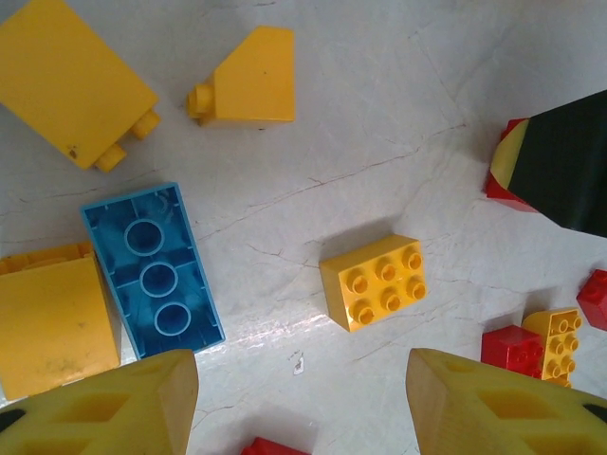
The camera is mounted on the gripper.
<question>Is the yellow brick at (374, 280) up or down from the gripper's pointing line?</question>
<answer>You'd move down.</answer>
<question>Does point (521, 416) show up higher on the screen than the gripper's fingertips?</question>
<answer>No.</answer>
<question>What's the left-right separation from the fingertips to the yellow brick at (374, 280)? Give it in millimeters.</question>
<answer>35 mm right.</answer>
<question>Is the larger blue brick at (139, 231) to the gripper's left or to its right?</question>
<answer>The answer is left.</answer>
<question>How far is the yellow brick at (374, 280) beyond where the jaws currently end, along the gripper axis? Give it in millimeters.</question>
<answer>About 79 mm, forward only.</answer>
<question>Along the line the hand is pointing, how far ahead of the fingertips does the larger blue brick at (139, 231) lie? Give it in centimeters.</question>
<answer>Something like 5 cm.</answer>
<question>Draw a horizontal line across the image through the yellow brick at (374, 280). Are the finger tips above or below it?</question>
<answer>In the image, the finger tips are below the yellow brick at (374, 280).</answer>
